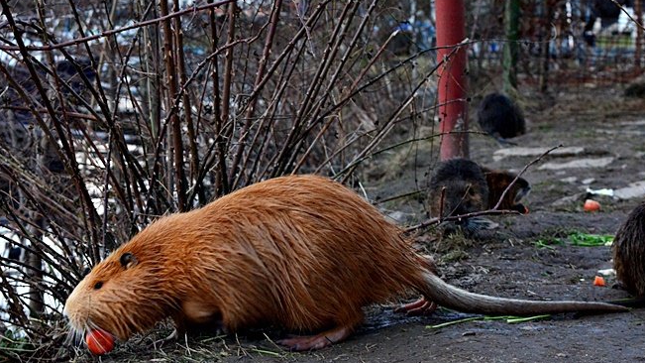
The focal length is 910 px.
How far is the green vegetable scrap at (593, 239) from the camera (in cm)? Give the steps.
Edges: (567, 238), (612, 241)
Real size ≈ 27.5 cm
Size in pixels = sqrt((612 - 567)^2 + (241 - 238)^2) = 45 px
Distance from the camera = focal length * real size / size in pixels = 910 * 27.5 / 45 = 556.1 cm
